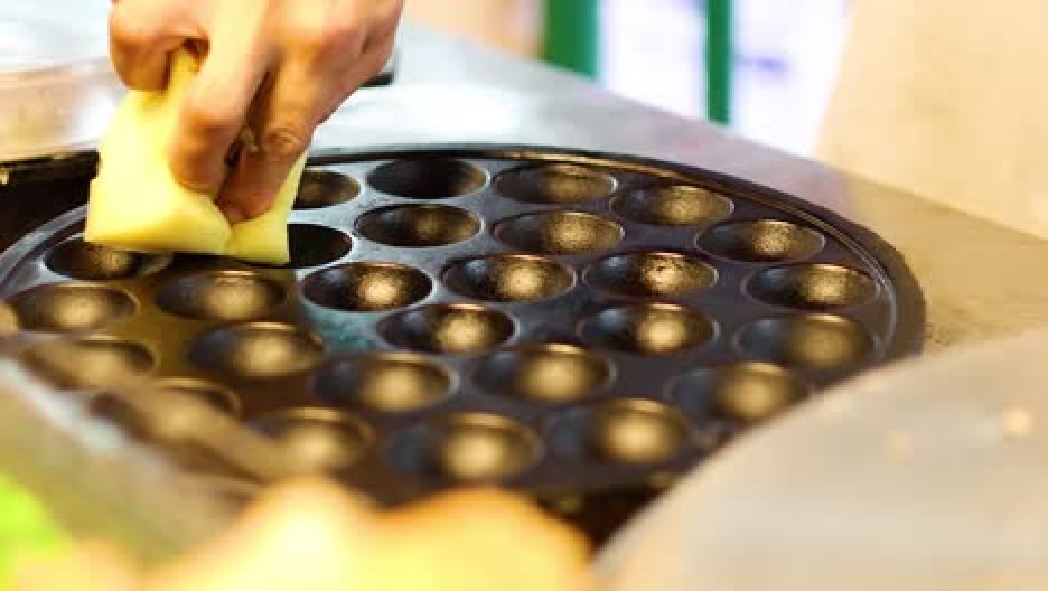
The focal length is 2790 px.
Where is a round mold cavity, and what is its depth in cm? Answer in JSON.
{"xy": [169, 408], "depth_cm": 81.4}
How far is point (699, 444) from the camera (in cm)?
84.7
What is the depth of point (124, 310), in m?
0.97
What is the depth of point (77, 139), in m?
1.13
